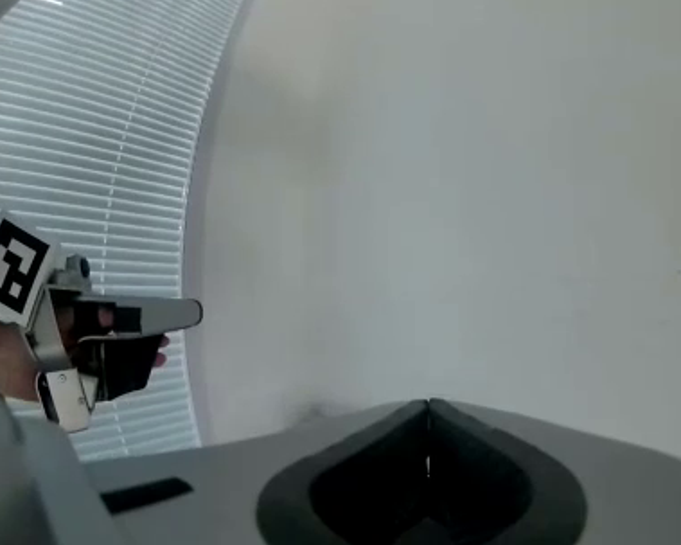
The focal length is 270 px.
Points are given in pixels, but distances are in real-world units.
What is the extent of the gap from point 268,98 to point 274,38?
212mm

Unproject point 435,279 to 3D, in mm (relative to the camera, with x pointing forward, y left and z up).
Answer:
(464, -168, -13)

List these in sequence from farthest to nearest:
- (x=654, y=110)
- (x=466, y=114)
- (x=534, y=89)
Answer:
1. (x=466, y=114)
2. (x=534, y=89)
3. (x=654, y=110)

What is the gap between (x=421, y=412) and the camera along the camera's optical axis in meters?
0.09

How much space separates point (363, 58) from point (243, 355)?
790 mm

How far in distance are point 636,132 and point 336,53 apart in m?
0.82

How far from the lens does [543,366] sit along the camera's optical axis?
318mm

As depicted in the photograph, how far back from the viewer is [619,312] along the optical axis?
0.24 meters

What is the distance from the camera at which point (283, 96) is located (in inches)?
27.70

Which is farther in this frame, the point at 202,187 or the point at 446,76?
the point at 202,187

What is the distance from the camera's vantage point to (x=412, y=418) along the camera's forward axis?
0.09 metres

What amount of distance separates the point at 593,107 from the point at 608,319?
33.9 centimetres

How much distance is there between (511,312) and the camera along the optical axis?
36.2 cm

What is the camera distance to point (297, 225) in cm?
72.5

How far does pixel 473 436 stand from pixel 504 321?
0.37 meters

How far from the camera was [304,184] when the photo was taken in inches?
29.32

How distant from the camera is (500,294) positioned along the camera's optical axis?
0.38 metres

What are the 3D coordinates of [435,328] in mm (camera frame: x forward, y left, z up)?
(461, -167, -102)

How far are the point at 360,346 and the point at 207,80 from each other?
2.336ft

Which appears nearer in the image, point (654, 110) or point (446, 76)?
point (654, 110)

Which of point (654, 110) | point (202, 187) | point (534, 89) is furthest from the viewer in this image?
point (202, 187)

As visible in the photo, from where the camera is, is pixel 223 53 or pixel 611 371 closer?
pixel 611 371

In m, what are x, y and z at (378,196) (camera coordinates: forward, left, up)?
(0.568, -0.075, 0.161)
